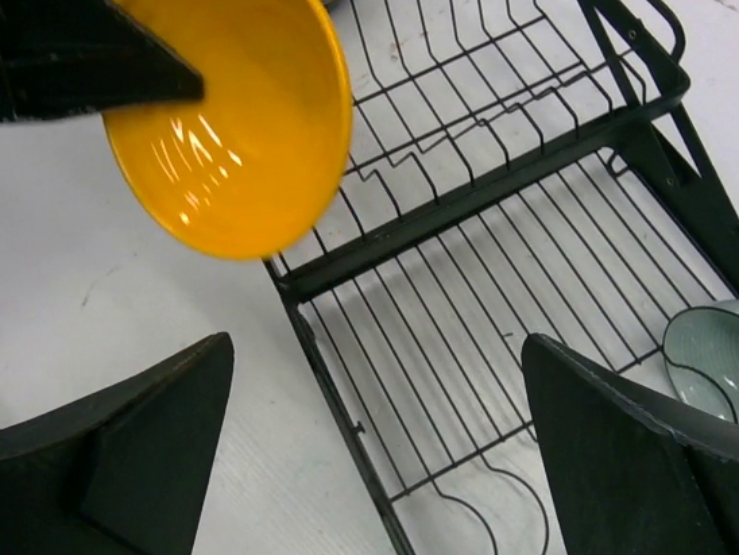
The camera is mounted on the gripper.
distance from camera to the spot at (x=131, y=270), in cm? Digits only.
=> 44.7
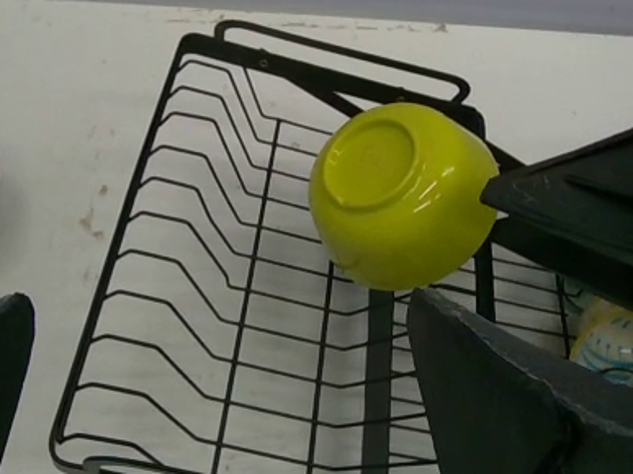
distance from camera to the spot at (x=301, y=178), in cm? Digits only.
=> 51.3
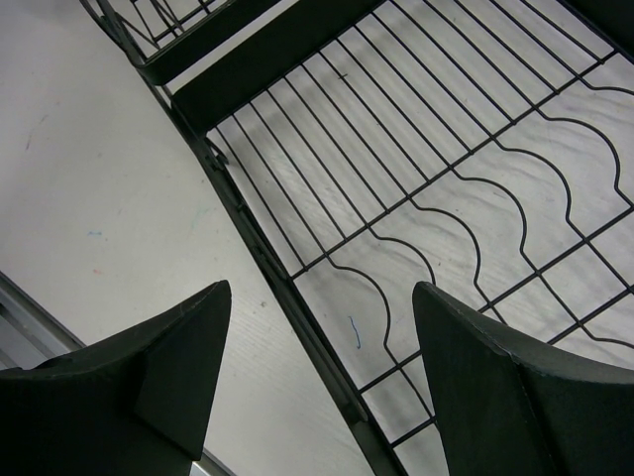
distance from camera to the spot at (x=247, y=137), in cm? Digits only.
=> 34.0
